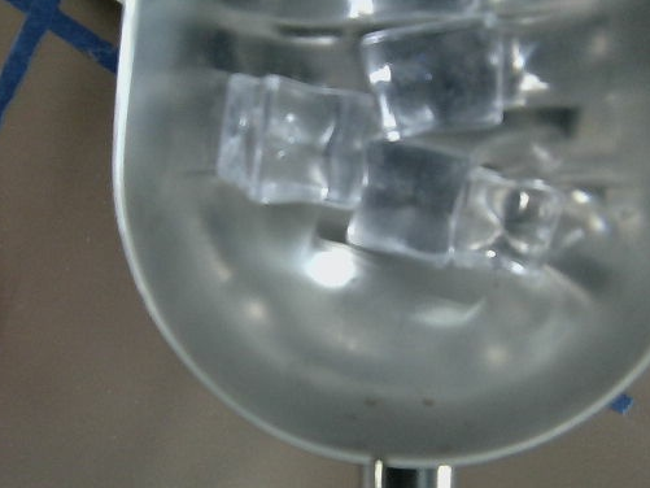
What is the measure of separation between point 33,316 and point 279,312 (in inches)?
8.43

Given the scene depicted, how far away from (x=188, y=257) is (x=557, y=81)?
0.093m

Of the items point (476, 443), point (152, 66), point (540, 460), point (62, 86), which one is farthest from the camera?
point (540, 460)

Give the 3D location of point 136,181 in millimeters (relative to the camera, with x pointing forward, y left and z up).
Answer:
(122, 37, 12)

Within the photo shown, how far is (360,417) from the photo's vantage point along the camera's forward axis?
11.2 cm

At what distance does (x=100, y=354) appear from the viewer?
30.1cm

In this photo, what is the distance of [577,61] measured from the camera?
0.450 ft

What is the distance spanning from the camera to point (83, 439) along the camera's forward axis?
12.34 inches

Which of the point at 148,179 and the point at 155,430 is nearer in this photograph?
the point at 148,179

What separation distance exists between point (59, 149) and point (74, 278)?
0.061m

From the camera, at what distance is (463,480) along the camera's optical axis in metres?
0.304

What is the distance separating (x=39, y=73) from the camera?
27.1 centimetres

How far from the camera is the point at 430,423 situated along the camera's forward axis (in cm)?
11.0

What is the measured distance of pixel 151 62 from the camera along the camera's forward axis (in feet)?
0.422

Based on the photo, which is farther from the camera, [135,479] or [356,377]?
[135,479]

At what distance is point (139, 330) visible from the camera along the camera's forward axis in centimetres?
29.7

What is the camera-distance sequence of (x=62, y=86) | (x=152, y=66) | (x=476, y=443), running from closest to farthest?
1. (x=476, y=443)
2. (x=152, y=66)
3. (x=62, y=86)

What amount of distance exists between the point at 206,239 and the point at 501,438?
72 mm

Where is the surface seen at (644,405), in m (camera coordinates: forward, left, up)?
(0.287, -0.157, -0.079)

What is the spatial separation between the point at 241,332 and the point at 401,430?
0.124 ft

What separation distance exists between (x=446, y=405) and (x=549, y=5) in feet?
0.306

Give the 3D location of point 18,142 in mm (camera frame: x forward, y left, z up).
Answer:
(278, 139, 46)
